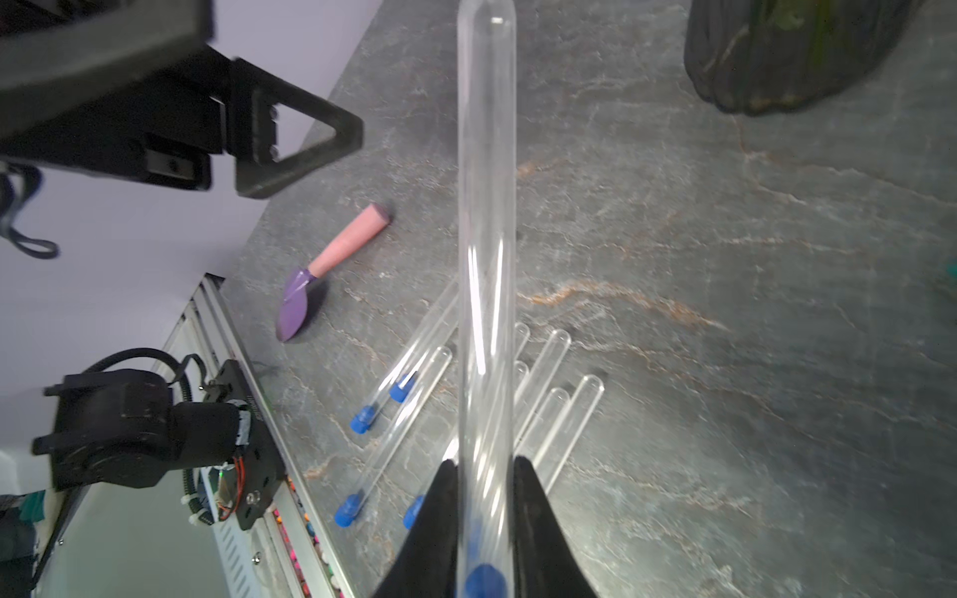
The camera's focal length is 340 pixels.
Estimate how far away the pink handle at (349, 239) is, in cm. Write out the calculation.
Physical size: about 10.5 cm
Edges: (312, 274), (384, 209)
Size in the image = sqrt((384 - 312)^2 + (274 - 209)^2) = 97 px
Distance from the camera = focal length * physical size / size in the image = 340 * 10.5 / 97 = 36.8 cm
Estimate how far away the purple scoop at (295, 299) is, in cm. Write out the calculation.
Physical size: about 8.4 cm
Edges: (284, 341), (304, 268)
Size in the image = sqrt((304 - 284)^2 + (341 - 268)^2) = 76 px
Distance from the camera = focal length * physical size / size in the image = 340 * 8.4 / 76 = 37.6 cm
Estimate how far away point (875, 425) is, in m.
0.153
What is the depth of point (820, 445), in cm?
16.0
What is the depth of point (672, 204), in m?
0.223
